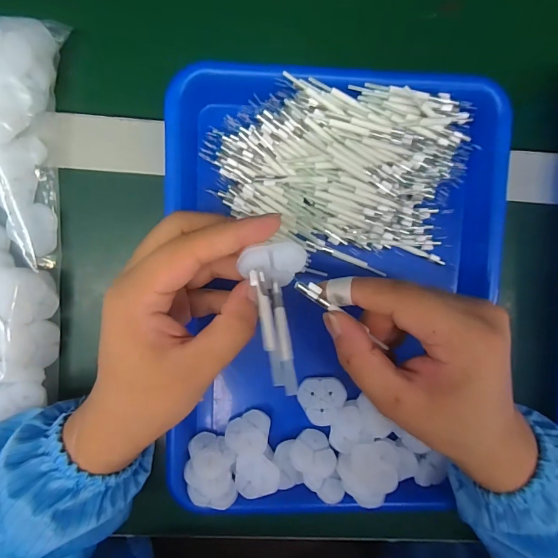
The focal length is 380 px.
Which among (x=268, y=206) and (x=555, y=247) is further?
(x=555, y=247)

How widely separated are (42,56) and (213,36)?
0.542m

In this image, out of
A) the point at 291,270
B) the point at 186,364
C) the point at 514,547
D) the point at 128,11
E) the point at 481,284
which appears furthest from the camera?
the point at 128,11

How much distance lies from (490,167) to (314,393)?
0.217 metres

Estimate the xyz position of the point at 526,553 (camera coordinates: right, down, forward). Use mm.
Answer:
(157, 174, 239)

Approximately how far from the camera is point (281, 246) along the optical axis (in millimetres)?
208

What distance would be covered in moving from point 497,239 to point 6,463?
0.354 meters

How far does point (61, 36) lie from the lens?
283mm

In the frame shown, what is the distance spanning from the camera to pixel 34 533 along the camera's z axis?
0.198 meters

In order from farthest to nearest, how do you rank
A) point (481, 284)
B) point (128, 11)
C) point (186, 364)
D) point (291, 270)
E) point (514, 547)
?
point (128, 11) > point (481, 284) > point (514, 547) > point (291, 270) > point (186, 364)

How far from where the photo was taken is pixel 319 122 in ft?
0.921

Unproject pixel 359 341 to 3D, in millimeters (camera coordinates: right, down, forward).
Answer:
(45, 35, 212)

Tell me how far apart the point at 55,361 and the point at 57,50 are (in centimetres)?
23.0

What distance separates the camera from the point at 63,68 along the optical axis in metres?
0.292

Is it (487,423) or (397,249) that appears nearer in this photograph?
(487,423)

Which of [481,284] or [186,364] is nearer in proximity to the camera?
[186,364]

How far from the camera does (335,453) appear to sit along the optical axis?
302mm

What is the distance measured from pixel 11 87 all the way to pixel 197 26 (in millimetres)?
563

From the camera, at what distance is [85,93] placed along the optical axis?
2.280ft

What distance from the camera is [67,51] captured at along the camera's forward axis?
0.290 metres

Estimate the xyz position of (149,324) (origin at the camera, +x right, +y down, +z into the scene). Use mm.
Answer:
(-65, 23, 190)

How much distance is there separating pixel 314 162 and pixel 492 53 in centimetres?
57.1

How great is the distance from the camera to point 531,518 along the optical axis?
22.5 centimetres
